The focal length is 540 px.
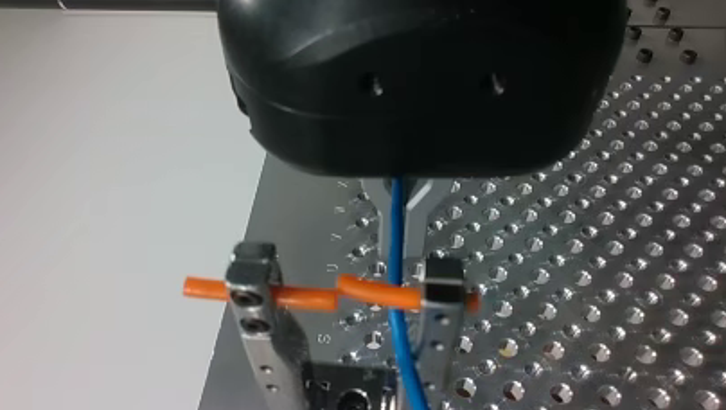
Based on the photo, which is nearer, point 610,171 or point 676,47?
point 610,171

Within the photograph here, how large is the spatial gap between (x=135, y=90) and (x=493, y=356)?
1.034 feet

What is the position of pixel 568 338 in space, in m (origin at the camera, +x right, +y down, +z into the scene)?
(0.093, 0.061, 0.247)

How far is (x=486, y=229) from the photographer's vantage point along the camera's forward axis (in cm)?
29.1

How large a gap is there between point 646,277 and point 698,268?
0.091 feet

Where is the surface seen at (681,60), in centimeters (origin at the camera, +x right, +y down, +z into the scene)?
(22.7, -10.3, 39.3)

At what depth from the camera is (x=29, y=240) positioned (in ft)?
1.00

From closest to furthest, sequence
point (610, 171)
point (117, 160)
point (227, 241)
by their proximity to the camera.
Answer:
1. point (227, 241)
2. point (610, 171)
3. point (117, 160)

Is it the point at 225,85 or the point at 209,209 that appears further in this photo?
the point at 225,85

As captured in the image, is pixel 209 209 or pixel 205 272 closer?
pixel 205 272

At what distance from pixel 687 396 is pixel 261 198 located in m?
0.23

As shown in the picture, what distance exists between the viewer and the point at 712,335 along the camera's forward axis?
0.25 metres

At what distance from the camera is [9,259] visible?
0.29 m

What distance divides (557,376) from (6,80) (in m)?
0.44

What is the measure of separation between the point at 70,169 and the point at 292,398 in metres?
0.31

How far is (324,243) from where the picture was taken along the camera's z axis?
28.7 cm

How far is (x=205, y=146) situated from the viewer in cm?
35.7

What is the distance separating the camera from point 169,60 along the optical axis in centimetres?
43.1

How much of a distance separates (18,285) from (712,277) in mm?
350

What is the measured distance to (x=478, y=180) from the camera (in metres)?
0.32

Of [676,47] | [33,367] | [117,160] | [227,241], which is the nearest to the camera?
[33,367]

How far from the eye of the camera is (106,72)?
0.42m

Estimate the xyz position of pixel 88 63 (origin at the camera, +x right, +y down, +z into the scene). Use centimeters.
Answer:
(-21.5, -11.0, 43.2)
